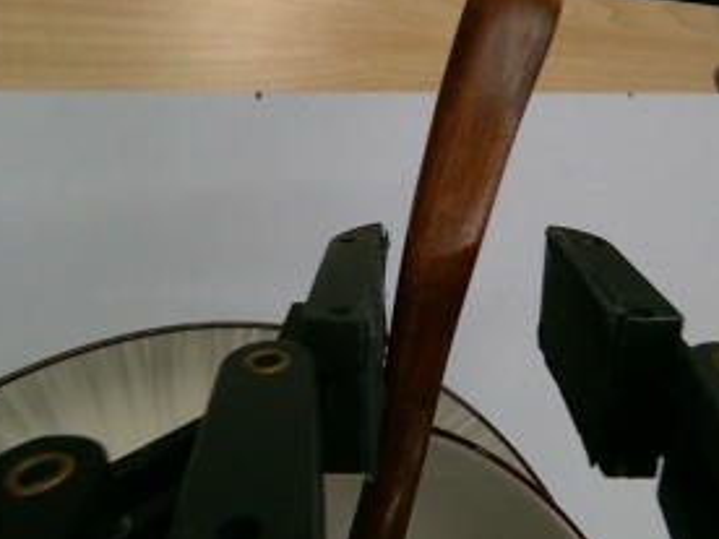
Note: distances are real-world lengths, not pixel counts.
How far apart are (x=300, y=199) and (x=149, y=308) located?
6.1 cm

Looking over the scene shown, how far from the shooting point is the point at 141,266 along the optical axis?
17.1 centimetres

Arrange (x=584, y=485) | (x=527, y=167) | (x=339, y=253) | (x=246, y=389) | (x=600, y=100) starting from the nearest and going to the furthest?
(x=246, y=389)
(x=339, y=253)
(x=584, y=485)
(x=527, y=167)
(x=600, y=100)

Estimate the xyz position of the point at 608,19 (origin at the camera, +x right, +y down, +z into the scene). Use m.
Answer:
(0.162, -0.163, 0.352)

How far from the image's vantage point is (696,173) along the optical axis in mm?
281

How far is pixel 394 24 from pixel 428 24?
0.02 metres

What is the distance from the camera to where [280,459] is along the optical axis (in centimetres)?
5.6

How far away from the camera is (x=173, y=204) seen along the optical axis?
0.18 metres

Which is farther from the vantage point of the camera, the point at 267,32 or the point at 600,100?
the point at 600,100

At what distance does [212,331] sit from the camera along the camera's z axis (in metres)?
0.14

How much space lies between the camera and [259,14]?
0.25 meters

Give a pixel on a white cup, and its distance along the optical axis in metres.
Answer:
(483,527), 0.109 metres

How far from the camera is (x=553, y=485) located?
0.18 metres

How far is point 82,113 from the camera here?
7.23 inches

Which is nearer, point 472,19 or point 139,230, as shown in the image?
point 472,19

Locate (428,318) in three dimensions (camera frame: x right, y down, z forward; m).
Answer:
(0.010, 0.007, 0.083)

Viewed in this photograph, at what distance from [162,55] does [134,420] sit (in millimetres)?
154

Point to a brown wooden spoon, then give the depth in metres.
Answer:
[470, 186], 0.077 metres

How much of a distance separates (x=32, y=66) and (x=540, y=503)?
0.22 metres

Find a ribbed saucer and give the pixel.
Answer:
(53,407)
